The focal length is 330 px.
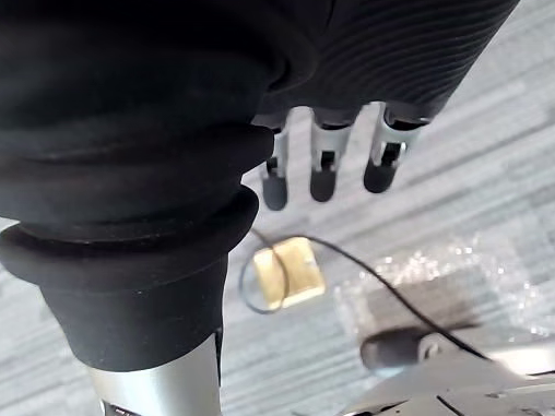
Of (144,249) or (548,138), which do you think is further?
(548,138)

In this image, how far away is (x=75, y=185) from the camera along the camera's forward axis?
0.051 metres

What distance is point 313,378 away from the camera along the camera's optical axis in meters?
0.564

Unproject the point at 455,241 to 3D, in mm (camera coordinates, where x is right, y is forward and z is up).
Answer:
(309, 562, -59)

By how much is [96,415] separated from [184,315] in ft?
2.574

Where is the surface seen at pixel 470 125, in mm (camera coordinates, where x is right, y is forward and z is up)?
(349, 582, 150)

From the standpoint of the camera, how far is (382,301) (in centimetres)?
57.3

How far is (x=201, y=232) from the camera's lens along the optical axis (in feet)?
0.215

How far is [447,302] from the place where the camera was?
552 millimetres

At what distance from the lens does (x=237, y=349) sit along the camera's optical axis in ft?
2.009

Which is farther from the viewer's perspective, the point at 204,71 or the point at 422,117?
the point at 422,117

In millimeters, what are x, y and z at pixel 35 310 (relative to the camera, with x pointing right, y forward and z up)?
(-528, 741, -225)

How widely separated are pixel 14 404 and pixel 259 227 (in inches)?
25.90

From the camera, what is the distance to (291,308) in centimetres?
59.1

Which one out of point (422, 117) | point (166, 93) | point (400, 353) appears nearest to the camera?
point (166, 93)

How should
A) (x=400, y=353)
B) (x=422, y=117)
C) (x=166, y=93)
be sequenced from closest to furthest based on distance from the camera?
(x=166, y=93), (x=422, y=117), (x=400, y=353)

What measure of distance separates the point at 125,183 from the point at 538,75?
743 mm

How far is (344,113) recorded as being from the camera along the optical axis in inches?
4.57

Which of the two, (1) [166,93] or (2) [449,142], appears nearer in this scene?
(1) [166,93]

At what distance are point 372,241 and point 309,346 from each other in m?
0.217

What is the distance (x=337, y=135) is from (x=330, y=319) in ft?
1.556

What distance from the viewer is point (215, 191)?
6.3 cm

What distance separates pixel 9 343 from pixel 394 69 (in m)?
0.974
